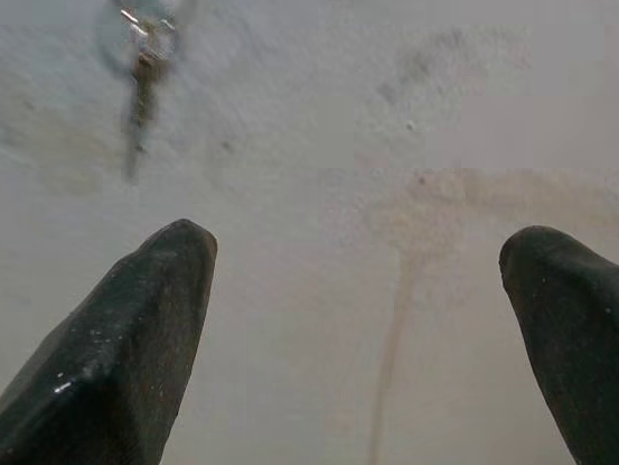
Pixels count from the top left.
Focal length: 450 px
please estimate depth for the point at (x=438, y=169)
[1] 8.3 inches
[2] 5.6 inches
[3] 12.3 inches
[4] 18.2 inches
[1]
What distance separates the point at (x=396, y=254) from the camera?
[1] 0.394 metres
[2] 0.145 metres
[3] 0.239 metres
[3]
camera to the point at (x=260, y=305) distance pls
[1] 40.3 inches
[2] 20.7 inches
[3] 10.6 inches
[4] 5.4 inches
[3]
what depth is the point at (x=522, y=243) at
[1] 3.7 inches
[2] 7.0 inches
[1]
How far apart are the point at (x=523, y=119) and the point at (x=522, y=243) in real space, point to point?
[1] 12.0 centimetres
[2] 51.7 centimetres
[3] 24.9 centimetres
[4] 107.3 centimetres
[1]
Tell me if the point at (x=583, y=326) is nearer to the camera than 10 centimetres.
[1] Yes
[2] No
[1]
